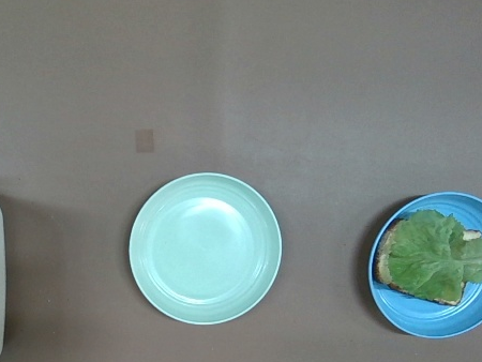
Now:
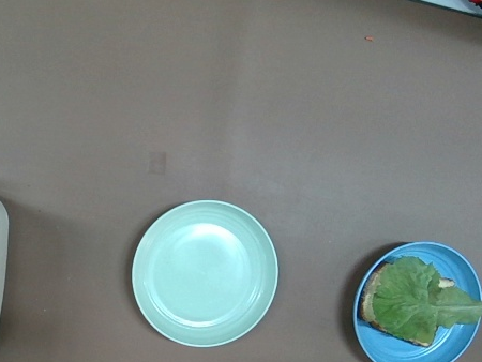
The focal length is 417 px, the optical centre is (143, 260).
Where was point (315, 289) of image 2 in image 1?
[325, 255]
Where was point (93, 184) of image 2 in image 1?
[83, 170]
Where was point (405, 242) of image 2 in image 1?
[420, 195]
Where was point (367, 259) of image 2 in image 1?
[380, 218]
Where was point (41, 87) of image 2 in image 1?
[20, 78]
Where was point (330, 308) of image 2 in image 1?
[343, 274]
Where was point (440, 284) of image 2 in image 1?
[465, 236]
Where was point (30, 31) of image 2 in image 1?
[3, 23]
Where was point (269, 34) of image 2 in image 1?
out of view
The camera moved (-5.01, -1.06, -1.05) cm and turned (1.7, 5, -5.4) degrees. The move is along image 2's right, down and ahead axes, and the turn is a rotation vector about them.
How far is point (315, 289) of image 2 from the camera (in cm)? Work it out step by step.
In image 1: (325, 255)
Lens distortion: small
With the camera's turn undone = (325, 255) rotated by (-1.7, -5, 5.4) degrees = (282, 282)
Shift in x = 282 − 315 = -33 px
Pixels from centre = 282 − 143 = 139 px
Depth = (focal length × move right − pixels from centre × move ahead) ÷ shift = (417 × (-5.01) − 139 × (-1.05)) ÷ (-33) = (-2089.17 − (-145.95)) ÷ (-33) = -1943.22 ÷ (-33) = 58.9 cm
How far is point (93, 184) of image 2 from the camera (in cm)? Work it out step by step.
In image 1: (83, 170)
Lens distortion: small
With the camera's turn undone = (83, 170) rotated by (-1.7, -5, 5.4) degrees = (54, 175)
Shift in x = 54 − 93 = -39 px
Pixels from centre = 54 − 143 = -89 px
Depth = (focal length × move right − pixels from centre × move ahead) ÷ shift = (417 × (-5.01) − (-89) × (-1.05)) ÷ (-39) = (-2089.17 − 93.45) ÷ (-39) = -2182.62 ÷ (-39) = 56.0 cm
